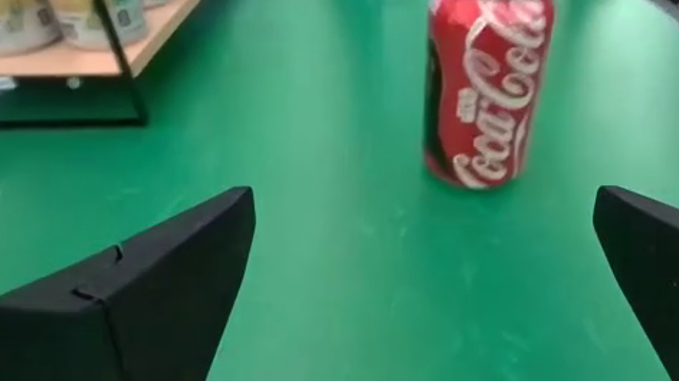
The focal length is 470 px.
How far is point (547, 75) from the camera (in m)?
0.40
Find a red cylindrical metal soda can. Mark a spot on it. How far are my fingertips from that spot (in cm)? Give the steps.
Where the fingertips would meet: pixel (426, 207), depth ≈ 11.0 cm
Red cylindrical metal soda can: pixel (491, 6), depth ≈ 22.0 cm
Forward = object depth - fingertip depth = 22.0 - 11.0 = 11.0 cm
Right of the fingertips ≈ 4.1 cm
Down from the fingertips ≈ -7.6 cm
Total distance = √(forward² + right² + down²) = √(11.0² + 4.1² + (-7.6)²) = 14.0 cm
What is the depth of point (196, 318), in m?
0.08
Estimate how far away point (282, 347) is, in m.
0.21
